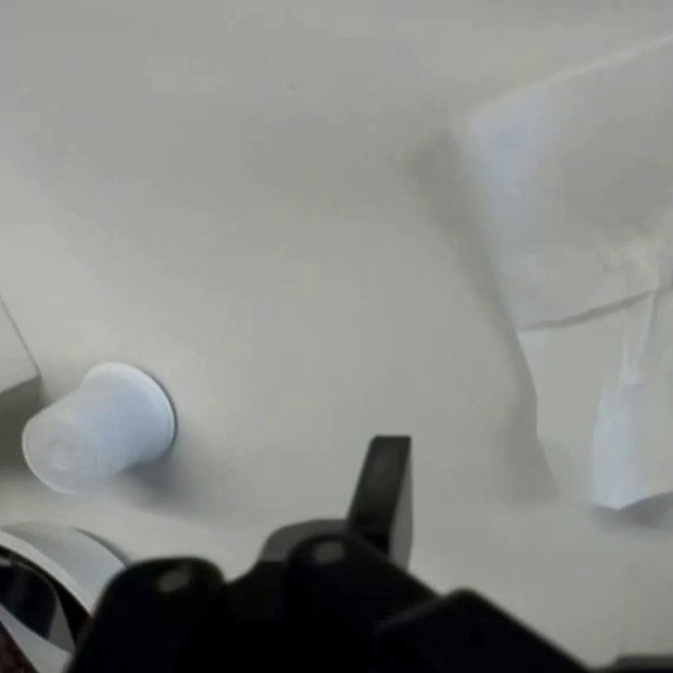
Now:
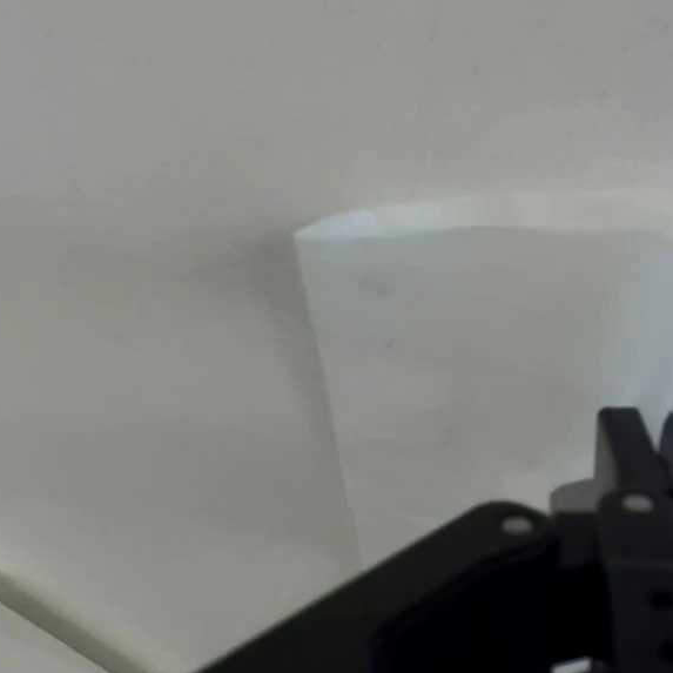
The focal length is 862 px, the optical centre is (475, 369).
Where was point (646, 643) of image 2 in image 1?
on the gripper
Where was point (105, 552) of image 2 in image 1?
[444, 563]
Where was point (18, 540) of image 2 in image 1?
hidden
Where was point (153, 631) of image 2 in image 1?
hidden
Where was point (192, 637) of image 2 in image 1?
hidden
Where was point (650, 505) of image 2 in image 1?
on the gripper
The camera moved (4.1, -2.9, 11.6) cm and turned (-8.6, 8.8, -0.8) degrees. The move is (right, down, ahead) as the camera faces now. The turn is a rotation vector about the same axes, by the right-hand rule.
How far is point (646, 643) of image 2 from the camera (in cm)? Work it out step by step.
Same point in image 1: it moves with the camera, so can't triangulate
Depth ~ 9.0 cm
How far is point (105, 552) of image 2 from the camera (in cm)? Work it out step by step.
Same point in image 1: (444, 563)
Lens distortion: small
With the camera's turn undone = (444, 563) rotated by (8.6, -8.8, 0.8) degrees = (310, 431)
Shift in x = 310 - 105 = 205 px
Pixels from centre = 310 - 475 = -165 px
Depth = (focal length * move right - pixels from centre * move ahead) / shift = (862 * 4.1 - (-165) * 11.6) / 205 = (3534.2 - (-1914)) / 205 = 5448.2 / 205 = 26.6 cm
